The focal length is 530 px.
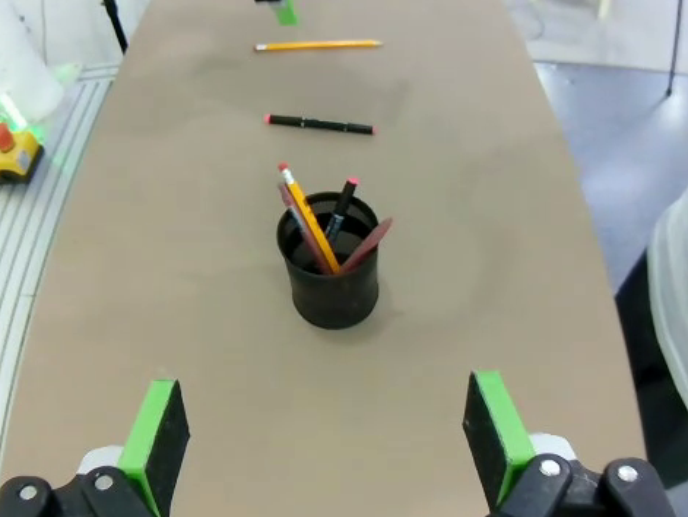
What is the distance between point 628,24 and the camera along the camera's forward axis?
2.32 metres

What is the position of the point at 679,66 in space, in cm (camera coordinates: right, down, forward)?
(167.7, -92.9, 214.0)

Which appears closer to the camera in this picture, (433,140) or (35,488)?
(35,488)

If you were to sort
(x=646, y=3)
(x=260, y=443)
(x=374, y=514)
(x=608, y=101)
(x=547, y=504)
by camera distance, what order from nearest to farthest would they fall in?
1. (x=547, y=504)
2. (x=374, y=514)
3. (x=260, y=443)
4. (x=608, y=101)
5. (x=646, y=3)

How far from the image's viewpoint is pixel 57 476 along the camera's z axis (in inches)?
16.15

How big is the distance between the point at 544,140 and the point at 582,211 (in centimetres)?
10.8

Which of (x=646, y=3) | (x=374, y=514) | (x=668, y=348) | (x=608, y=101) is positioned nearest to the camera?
(x=374, y=514)

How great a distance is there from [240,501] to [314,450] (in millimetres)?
76

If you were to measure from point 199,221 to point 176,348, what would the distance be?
0.15m

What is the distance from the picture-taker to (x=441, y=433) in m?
0.43

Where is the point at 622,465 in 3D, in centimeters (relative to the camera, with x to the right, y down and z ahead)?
(5.6, 4.2, 9.1)

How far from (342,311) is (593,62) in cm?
224.6

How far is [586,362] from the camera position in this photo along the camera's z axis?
1.491 feet

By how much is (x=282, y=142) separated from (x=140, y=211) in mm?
184

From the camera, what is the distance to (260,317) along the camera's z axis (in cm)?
49.6

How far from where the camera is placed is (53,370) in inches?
18.43

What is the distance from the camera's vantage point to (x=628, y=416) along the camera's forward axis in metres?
0.42

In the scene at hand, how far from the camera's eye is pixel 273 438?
43.3 cm

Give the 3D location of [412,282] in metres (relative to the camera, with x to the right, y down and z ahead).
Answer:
(0.066, 0.023, 0.508)

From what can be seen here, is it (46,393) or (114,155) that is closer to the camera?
(46,393)

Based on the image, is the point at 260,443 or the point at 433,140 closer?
the point at 260,443

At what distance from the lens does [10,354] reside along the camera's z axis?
0.62 metres

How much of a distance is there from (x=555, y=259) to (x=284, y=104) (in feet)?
1.24
